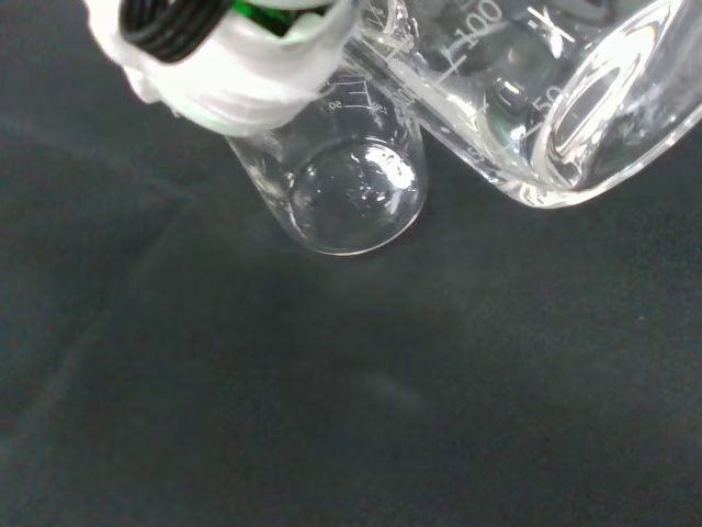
Which lies at a shorter distance from the camera: the spot at pixel column 474, row 379 or the spot at pixel column 58, row 193? spot at pixel column 474, row 379
What is the distance between the spot at pixel column 389, row 371 and the spot at pixel column 474, row 379, measured point to point? Answer in cm. Number only. 2.8
What's farther from the viewpoint: the spot at pixel column 490, row 435 or the spot at pixel column 108, row 287? spot at pixel column 108, row 287
From the camera's point of view, is the spot at pixel column 555, row 238 more than 20 centimetres away? (yes/no) Yes
What depth does the camera see the spot at pixel column 15, row 65 at? Answer in cm. Number only. 36.7
How far is the spot at pixel column 15, row 65 to the spot at pixel column 108, row 287? Answer in cm. Number only. 17.2
What's the z-distance of the spot at pixel column 389, row 371 from the camera? Answer in cm. Number only. 22.7
Please estimate how far the spot at pixel column 555, row 238 lies from the spot at pixel column 58, row 193. Answer in cm. Number only. 21.9
